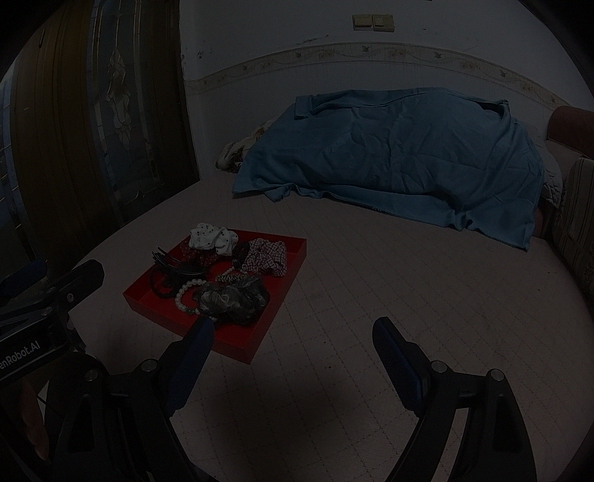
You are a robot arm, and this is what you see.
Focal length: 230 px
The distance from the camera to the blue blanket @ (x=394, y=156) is 51.6 centimeters.
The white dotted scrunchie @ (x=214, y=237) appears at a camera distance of 36.1 centimeters.
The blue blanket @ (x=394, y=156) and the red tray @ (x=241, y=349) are 56.4 centimeters apart.
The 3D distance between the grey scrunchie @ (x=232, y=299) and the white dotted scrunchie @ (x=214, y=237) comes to 15.8 centimeters.
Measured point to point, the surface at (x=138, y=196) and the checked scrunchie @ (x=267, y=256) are 99.7 centimeters apart.
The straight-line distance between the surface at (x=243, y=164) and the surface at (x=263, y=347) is 66.7 centimeters.
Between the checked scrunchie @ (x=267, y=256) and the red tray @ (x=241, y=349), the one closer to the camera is the red tray.
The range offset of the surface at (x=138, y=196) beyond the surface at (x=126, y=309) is 63.7 centimeters.
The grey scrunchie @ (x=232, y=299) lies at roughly 23.9 centimeters from the camera.
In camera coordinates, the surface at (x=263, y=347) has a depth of 25.8 centimeters.
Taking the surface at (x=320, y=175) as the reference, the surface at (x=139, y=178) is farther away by 28.4 centimeters.
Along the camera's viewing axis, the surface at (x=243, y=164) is 74.5 centimeters out.
